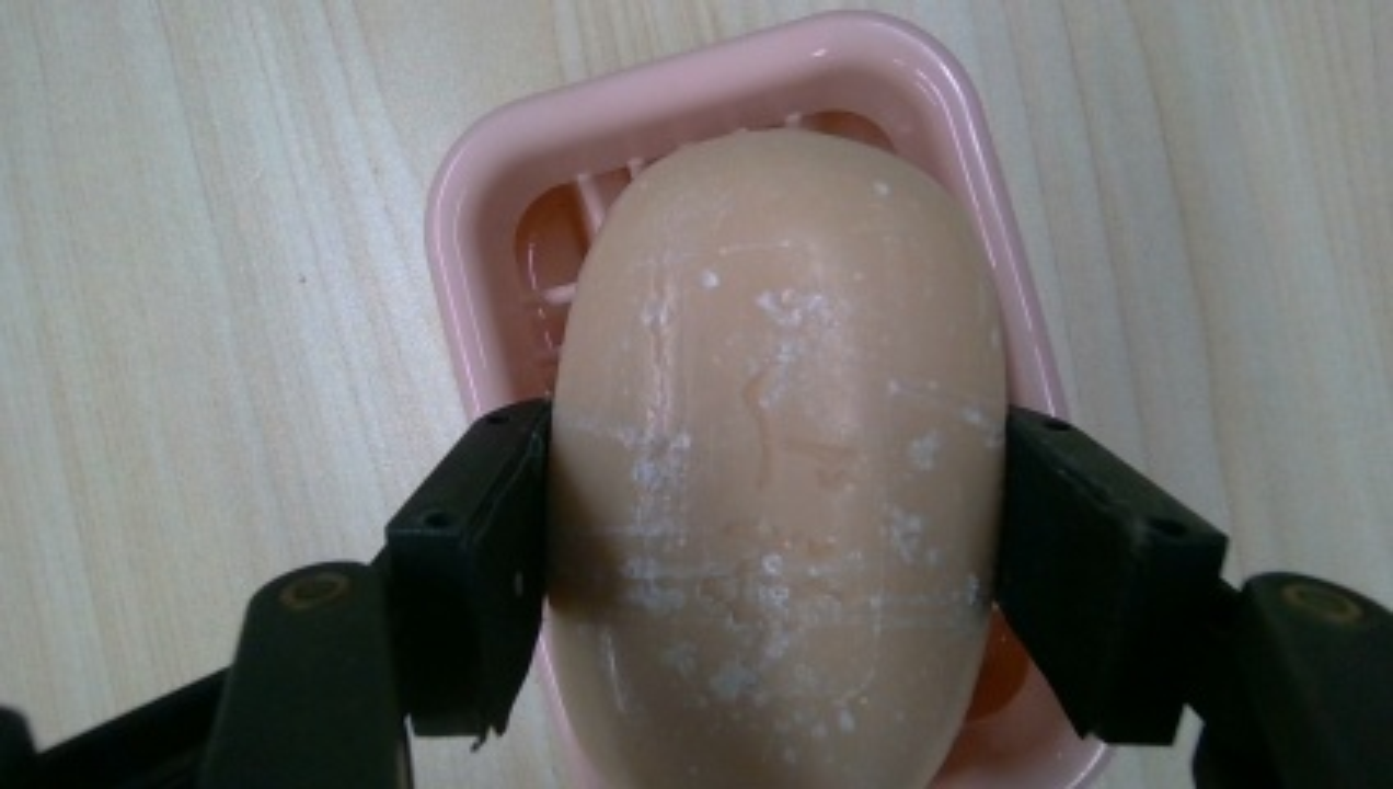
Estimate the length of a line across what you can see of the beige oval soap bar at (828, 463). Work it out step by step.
Physical size ≈ 5.1 cm
Edge pixels: (552, 455), (999, 468)
Size in the image = √((999 − 552)² + (468 − 455)²) = 447 px
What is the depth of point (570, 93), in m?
0.105
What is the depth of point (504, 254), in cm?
11.0
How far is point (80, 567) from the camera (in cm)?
14.2
